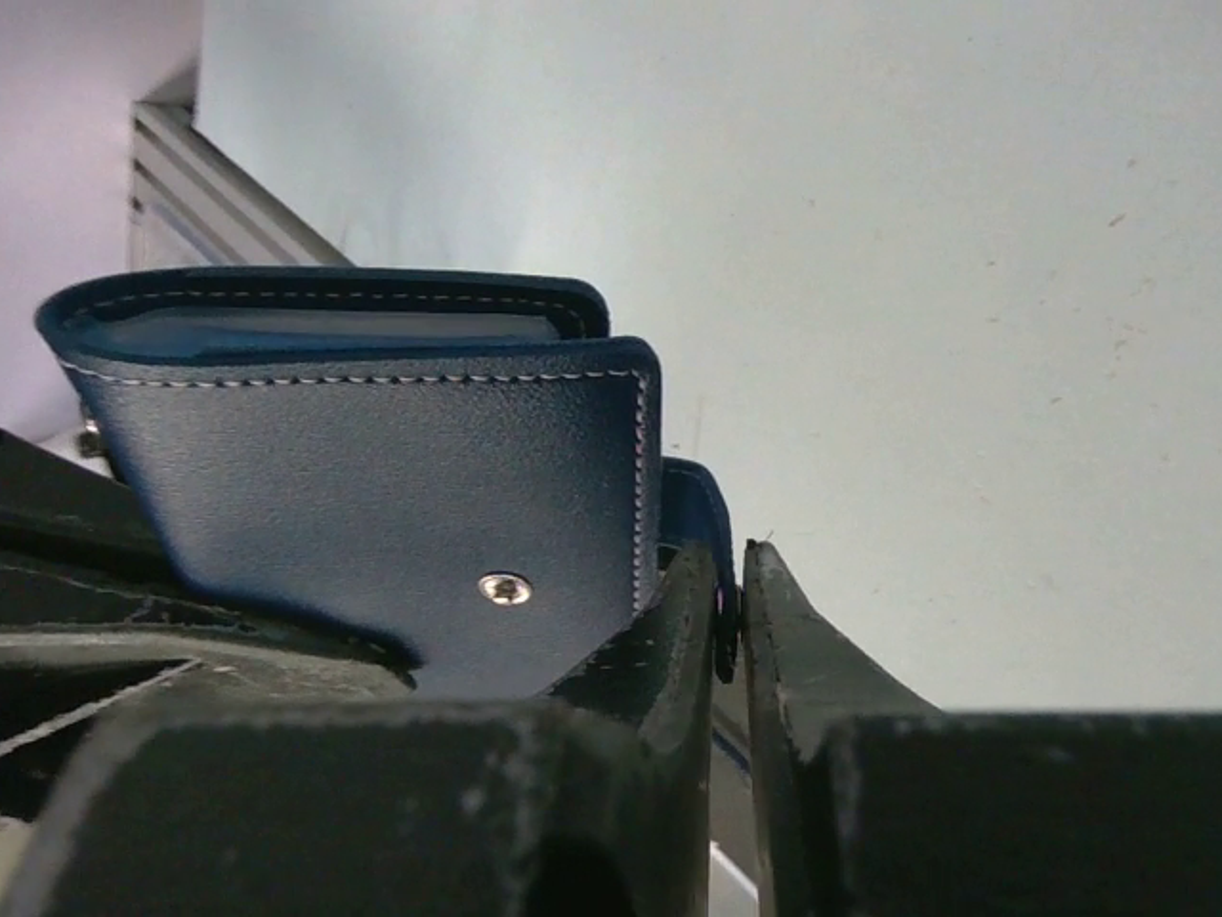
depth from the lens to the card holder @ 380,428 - 11 cm.
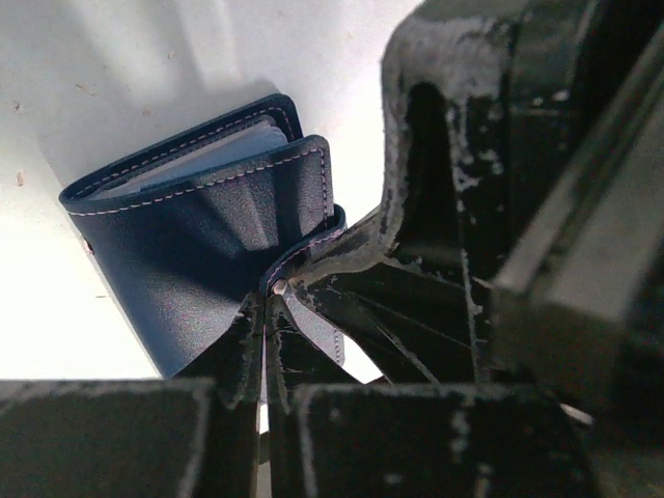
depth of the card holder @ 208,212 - 13 cm.
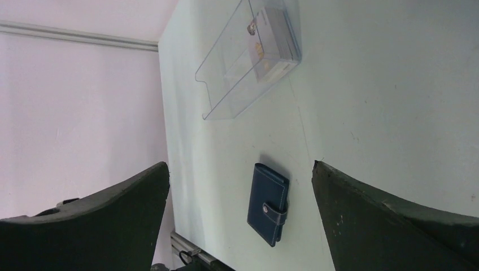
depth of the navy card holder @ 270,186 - 36 cm.
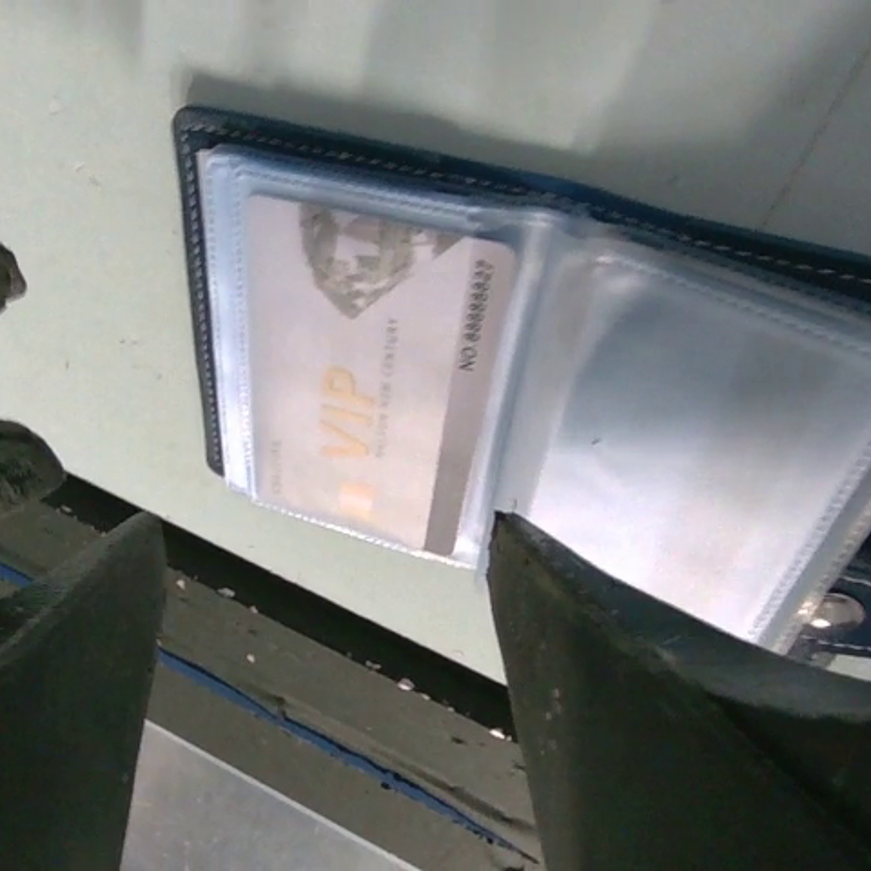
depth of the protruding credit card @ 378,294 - 16 cm.
